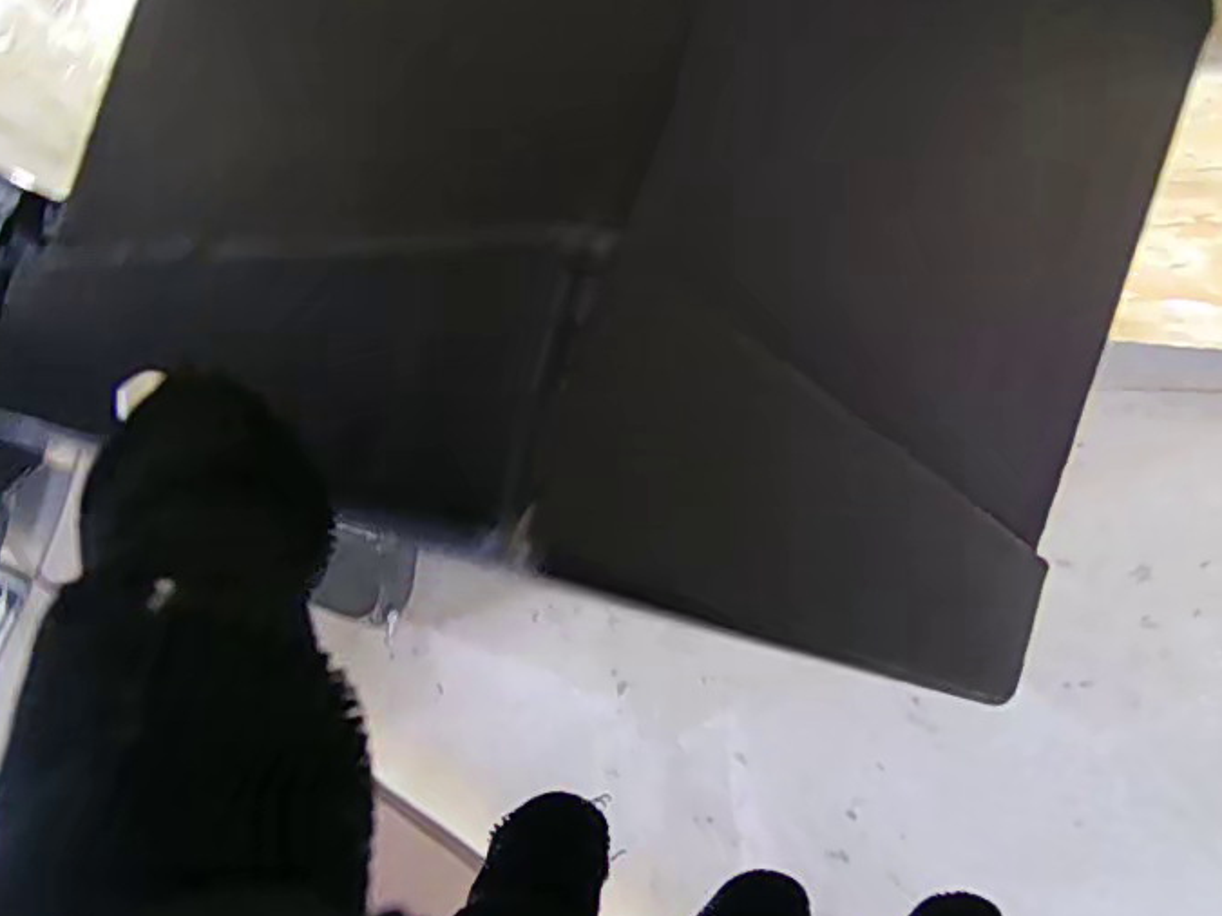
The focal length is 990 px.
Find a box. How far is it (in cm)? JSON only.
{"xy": [636, 292], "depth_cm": 9.4}
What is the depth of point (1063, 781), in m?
0.36
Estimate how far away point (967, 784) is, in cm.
38.1
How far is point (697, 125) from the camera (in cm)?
9.5
